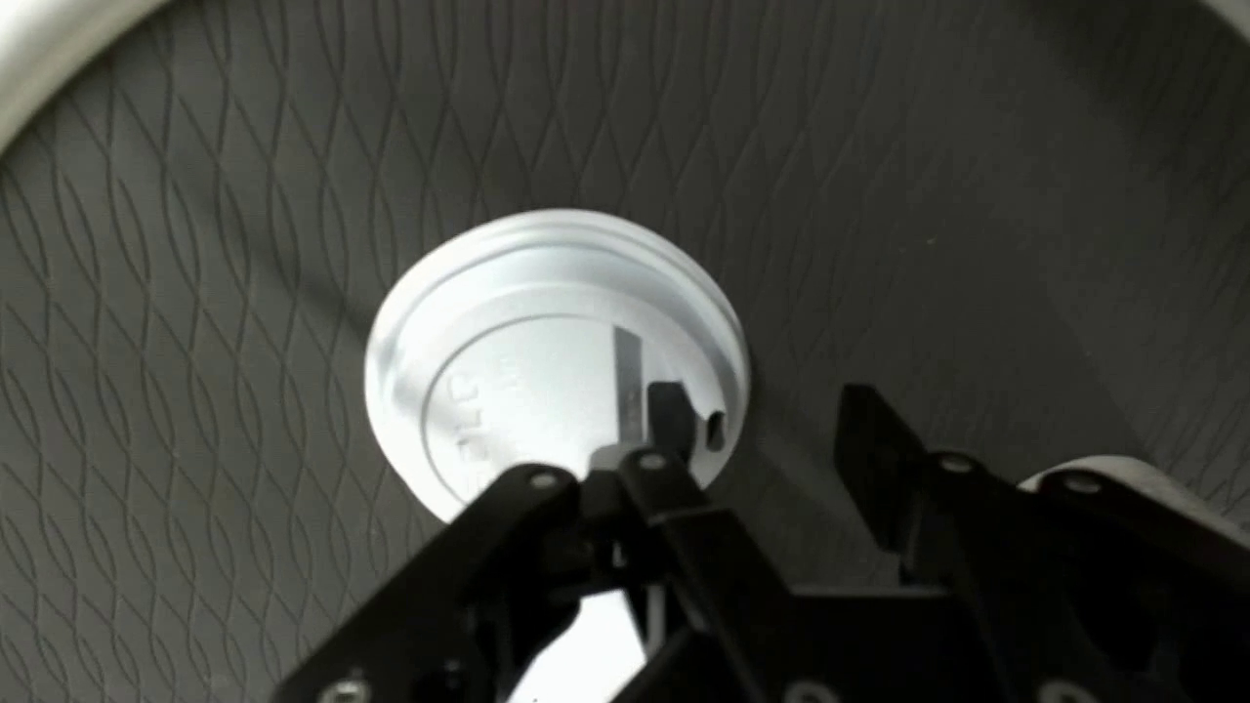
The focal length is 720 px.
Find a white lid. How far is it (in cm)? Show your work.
Position in the image: (547, 371)
Edges: (364, 383), (742, 333)
Span in pixels = sqrt((742 - 364)^2 + (383 - 333)^2) = 381 px
Actual span: about 8.6 cm
Depth = focal length * actual span / span in pixels = 720 * 8.6 / 381 = 16.3 cm
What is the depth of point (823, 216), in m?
0.16
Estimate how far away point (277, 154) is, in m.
0.15
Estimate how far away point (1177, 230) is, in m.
0.17
